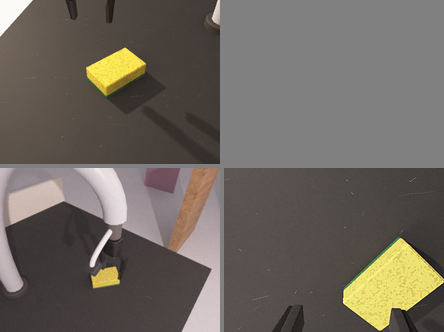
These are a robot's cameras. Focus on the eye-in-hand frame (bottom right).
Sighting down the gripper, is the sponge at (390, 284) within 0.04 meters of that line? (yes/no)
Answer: no
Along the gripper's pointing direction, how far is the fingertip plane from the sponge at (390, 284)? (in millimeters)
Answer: approx. 82 millimeters
